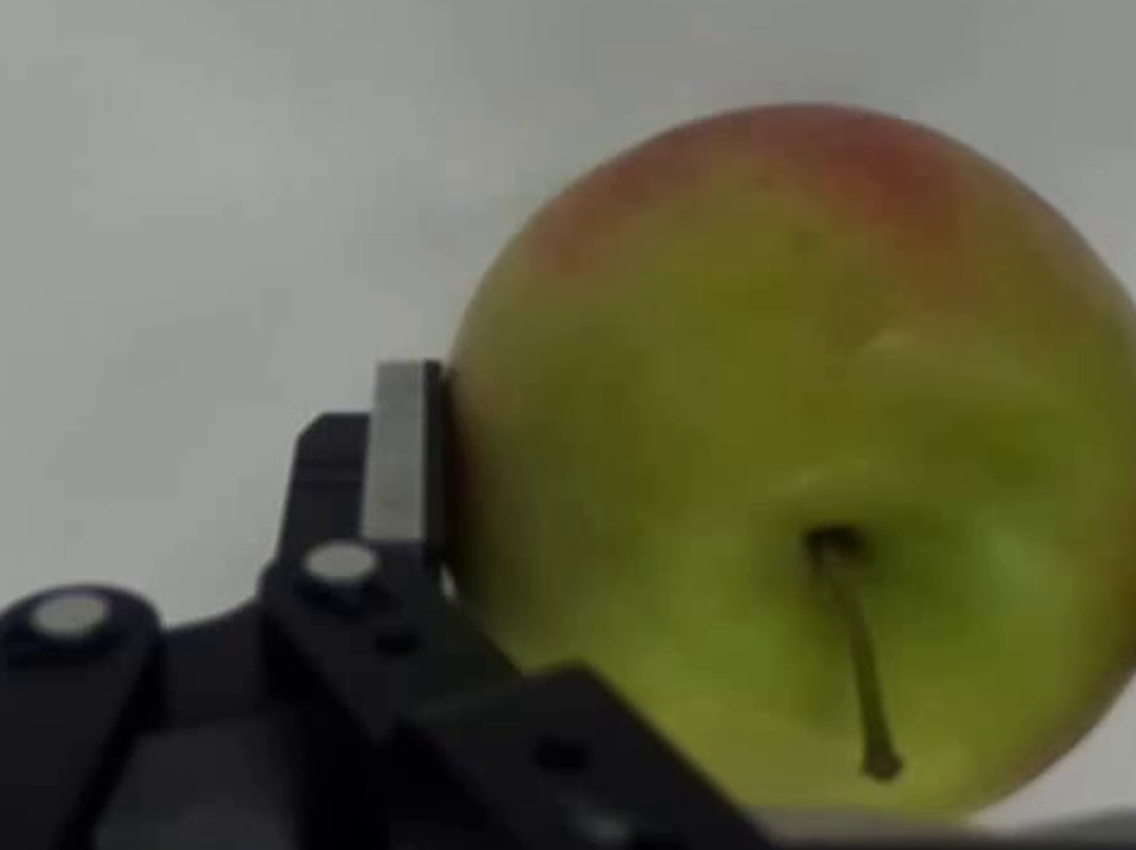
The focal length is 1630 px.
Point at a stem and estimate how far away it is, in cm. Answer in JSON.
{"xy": [837, 541], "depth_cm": 13.8}
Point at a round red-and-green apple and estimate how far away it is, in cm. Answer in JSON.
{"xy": [818, 422], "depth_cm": 13.3}
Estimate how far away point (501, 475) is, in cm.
14.7
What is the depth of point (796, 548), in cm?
13.6
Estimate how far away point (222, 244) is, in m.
0.199
